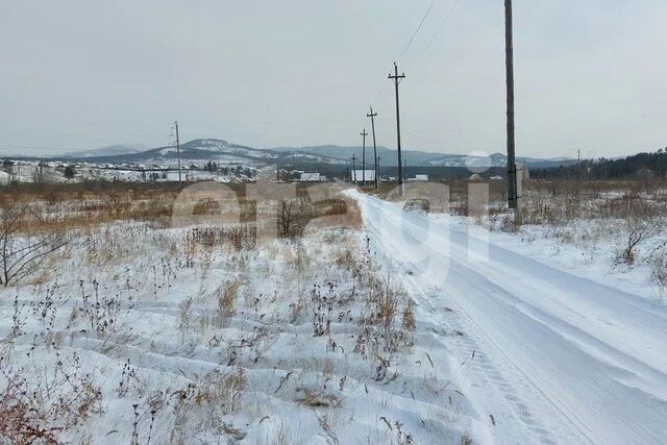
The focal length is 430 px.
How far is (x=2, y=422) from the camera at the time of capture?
8.70 feet

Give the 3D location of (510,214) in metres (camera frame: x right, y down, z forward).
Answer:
(5.87, -0.28, 14.22)

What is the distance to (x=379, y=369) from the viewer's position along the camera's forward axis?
364 cm

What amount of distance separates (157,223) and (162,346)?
41.1 feet

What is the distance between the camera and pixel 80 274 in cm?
752

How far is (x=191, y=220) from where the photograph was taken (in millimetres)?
17531

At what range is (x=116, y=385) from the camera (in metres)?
3.49

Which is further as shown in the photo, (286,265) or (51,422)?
(286,265)

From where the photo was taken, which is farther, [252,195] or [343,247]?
[252,195]

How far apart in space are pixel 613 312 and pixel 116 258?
340 inches

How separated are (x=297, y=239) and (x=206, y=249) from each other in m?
2.53

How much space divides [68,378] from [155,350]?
100cm

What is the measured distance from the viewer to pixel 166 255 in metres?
9.12

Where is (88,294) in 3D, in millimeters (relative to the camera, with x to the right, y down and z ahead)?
(-3647, 1069, 6359)

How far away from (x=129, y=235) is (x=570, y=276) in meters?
11.2

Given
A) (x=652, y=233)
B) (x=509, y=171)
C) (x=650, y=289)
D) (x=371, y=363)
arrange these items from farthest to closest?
1. (x=509, y=171)
2. (x=652, y=233)
3. (x=650, y=289)
4. (x=371, y=363)

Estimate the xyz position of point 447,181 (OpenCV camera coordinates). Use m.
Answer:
(12.93, -4.61, 48.50)

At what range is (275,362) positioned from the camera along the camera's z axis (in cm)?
395

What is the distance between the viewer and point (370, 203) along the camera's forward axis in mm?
27953

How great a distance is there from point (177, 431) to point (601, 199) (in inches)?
827

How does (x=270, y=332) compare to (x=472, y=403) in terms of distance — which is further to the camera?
(x=270, y=332)

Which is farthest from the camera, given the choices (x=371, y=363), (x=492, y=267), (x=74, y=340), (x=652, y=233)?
(x=652, y=233)

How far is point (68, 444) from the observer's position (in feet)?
8.70
